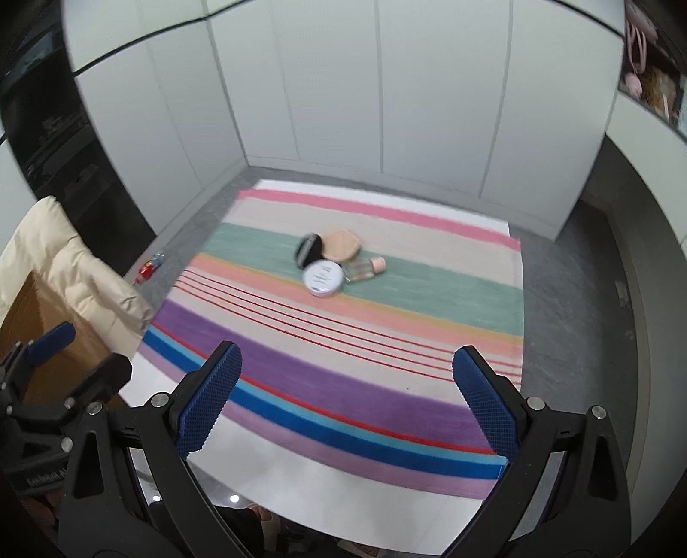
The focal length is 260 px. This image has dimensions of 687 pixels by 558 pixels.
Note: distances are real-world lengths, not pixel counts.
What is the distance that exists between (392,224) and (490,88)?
0.735m

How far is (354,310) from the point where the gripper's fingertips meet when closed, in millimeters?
225

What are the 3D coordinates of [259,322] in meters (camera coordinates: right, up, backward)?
(-0.118, -0.072, -0.352)

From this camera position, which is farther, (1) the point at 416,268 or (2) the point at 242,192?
(2) the point at 242,192

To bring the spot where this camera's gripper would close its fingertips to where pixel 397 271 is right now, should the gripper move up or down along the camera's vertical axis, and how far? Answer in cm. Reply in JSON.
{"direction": "up", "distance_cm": 3.5}

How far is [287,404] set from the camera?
0.282m

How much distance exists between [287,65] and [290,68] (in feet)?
0.073

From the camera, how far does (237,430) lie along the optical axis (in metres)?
0.261

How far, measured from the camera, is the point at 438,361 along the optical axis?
29.8 cm

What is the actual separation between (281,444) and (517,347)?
0.324 metres

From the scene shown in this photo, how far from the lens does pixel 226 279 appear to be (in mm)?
402

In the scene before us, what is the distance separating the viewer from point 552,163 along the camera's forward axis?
72.6cm

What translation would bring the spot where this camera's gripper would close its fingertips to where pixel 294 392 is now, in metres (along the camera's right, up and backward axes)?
(-0.061, -0.110, -0.161)

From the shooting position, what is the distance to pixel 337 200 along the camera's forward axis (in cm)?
49.8

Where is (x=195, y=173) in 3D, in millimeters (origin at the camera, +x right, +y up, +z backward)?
(-803, 524, -1194)

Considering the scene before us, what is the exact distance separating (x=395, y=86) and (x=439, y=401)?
1028mm

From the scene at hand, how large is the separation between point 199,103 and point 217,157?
0.353 m

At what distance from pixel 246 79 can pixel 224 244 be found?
1129 millimetres

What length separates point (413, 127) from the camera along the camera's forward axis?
937 mm

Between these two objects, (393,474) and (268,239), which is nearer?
(393,474)

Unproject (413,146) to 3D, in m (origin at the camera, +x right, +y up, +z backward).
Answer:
(0.291, 0.528, -1.005)

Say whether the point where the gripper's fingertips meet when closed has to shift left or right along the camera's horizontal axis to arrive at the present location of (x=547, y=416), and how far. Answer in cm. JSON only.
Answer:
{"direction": "right", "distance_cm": 6.1}

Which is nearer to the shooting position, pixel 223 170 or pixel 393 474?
pixel 393 474

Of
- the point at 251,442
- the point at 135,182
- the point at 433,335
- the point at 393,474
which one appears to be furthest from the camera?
the point at 135,182

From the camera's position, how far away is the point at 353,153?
1169 millimetres

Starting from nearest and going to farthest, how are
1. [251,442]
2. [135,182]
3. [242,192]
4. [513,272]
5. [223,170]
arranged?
1. [251,442]
2. [513,272]
3. [242,192]
4. [135,182]
5. [223,170]

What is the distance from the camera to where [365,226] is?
44.7 centimetres
